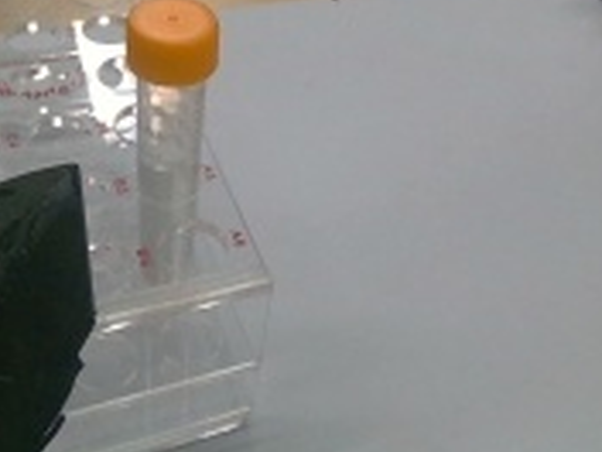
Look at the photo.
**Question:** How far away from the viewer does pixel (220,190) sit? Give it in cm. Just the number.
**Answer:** 20.0

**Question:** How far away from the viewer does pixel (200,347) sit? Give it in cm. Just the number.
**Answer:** 19.7

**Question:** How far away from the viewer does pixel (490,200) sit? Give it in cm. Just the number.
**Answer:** 31.5

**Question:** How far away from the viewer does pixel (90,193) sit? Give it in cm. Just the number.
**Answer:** 19.5

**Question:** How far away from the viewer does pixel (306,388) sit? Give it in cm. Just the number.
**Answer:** 24.4

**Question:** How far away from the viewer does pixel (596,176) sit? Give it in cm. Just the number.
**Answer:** 33.6

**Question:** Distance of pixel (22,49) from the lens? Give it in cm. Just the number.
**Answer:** 23.2

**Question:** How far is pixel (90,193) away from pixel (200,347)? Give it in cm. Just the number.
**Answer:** 4.9

